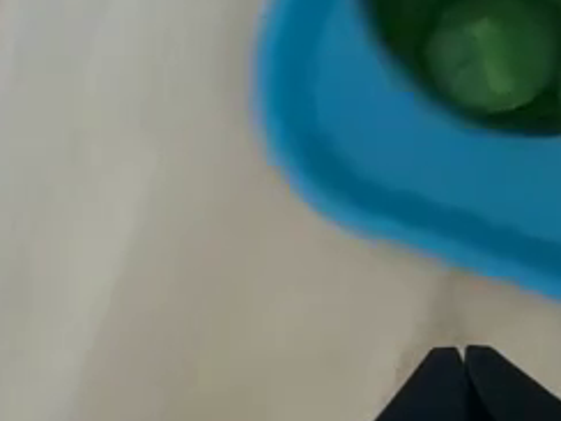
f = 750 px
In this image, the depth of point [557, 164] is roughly 32.9 centimetres.
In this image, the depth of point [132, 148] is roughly 36.3 centimetres.
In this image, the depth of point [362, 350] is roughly 34.6 centimetres.
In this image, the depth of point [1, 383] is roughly 37.6 centimetres.
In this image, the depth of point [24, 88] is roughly 37.1 centimetres.
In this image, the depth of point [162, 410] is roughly 36.3 centimetres.
